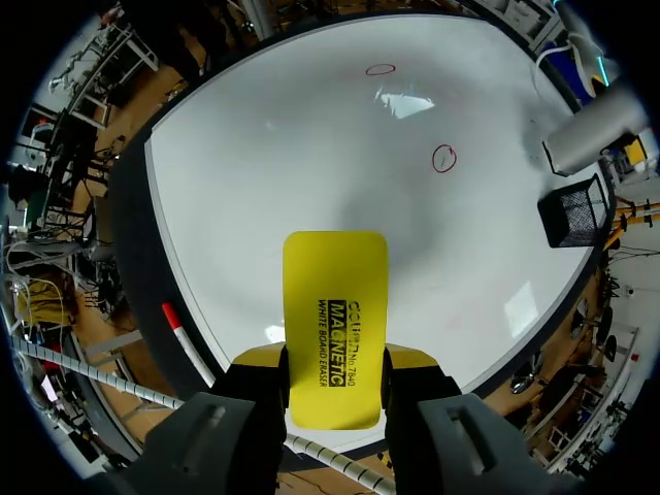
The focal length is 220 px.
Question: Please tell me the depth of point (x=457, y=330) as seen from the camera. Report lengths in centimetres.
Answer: I'd estimate 20.4 centimetres.

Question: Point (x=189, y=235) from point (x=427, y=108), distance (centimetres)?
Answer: I get 33.1 centimetres.

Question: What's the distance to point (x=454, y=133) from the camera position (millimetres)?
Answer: I'd say 206 millimetres.

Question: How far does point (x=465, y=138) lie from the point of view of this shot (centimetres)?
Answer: Around 20.5 centimetres.

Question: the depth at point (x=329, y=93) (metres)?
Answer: Looks like 0.215 metres.

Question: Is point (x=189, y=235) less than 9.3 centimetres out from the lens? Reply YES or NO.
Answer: NO

